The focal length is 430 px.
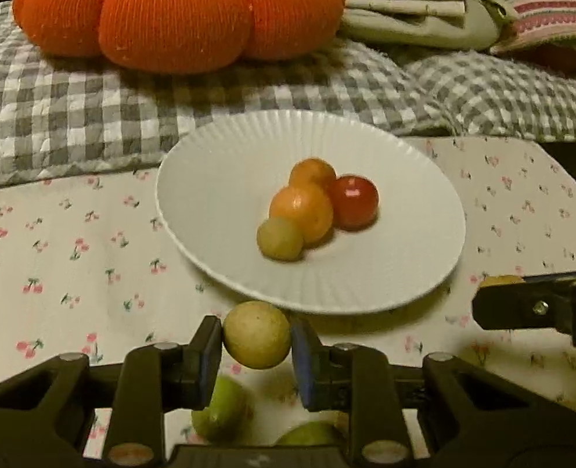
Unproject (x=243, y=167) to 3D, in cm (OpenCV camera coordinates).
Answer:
(-3.5, -5.2, 33.2)

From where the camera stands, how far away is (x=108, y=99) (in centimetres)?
33.2

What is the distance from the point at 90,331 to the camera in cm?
22.5

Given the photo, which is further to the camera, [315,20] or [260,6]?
[315,20]

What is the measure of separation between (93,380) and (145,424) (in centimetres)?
3.3

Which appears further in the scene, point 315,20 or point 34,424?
point 315,20

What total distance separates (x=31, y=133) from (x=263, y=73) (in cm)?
22.1

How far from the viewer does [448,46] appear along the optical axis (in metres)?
0.549

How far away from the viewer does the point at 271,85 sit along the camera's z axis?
39.1 centimetres

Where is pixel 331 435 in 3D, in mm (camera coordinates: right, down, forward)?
(21, 93, 185)

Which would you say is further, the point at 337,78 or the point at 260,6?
the point at 337,78

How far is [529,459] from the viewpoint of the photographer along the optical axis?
0.054m

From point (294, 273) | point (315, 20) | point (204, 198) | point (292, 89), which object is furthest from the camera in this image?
point (292, 89)

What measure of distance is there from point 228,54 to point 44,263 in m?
0.222

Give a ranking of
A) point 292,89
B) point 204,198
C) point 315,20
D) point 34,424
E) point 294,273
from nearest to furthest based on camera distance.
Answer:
point 34,424, point 294,273, point 204,198, point 315,20, point 292,89

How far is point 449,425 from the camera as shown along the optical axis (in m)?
0.072

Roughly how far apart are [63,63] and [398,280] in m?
0.347

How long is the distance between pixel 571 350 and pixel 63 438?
31.4cm

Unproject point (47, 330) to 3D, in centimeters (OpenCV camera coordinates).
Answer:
(-14.0, 5.8, 22.2)

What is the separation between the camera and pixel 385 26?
0.533 metres

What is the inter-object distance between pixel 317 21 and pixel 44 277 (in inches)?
12.29

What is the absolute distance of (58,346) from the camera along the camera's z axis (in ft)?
0.708

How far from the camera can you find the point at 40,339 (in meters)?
0.217
